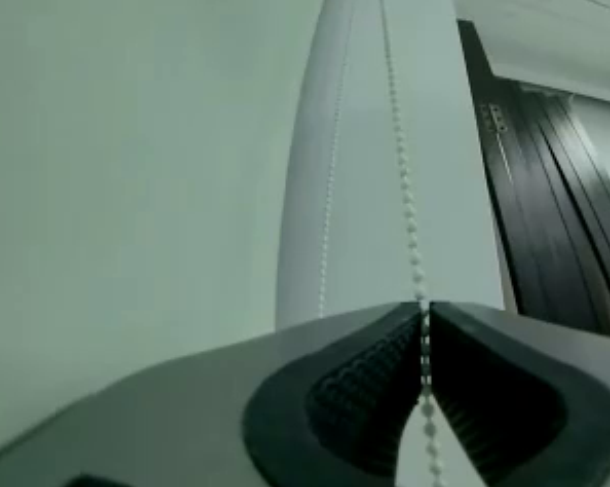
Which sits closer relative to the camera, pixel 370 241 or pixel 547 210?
pixel 370 241

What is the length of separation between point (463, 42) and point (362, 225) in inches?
15.32

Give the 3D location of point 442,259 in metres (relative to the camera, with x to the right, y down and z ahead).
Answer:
(0.118, 0.019, 0.260)

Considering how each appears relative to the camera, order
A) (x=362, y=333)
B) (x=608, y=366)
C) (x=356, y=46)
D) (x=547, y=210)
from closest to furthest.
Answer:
(x=608, y=366) < (x=362, y=333) < (x=356, y=46) < (x=547, y=210)

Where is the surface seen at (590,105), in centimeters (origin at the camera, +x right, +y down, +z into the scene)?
(204.3, -90.8, 144.9)

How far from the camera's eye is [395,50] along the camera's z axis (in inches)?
12.87

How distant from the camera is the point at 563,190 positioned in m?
0.435

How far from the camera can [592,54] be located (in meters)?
1.170

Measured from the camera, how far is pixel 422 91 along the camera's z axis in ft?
1.010

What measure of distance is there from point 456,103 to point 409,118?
68 mm

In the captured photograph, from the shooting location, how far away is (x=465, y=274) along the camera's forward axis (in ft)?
0.834

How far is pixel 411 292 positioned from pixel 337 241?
0.249 feet

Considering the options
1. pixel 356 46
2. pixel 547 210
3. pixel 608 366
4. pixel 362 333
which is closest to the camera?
pixel 608 366

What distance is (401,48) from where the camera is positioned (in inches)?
12.87

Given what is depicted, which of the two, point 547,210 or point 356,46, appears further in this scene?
point 547,210

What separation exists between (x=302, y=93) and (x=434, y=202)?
0.184 meters

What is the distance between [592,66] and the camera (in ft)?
4.141

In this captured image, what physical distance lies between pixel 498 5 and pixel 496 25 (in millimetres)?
146

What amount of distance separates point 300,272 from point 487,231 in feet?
0.573

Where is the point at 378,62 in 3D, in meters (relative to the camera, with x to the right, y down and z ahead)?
(0.078, -0.215, 0.322)

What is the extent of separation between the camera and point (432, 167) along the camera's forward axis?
282 mm

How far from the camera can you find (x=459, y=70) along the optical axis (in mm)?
314
